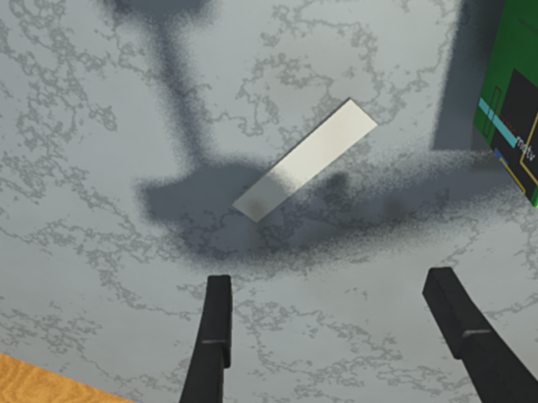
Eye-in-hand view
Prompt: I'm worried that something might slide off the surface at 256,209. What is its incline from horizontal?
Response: 0 degrees

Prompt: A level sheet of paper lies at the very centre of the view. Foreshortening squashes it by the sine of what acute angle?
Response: 51 degrees

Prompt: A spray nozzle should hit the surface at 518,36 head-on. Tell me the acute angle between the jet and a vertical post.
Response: 90 degrees

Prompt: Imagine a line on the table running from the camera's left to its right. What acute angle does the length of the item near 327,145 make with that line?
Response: 48 degrees

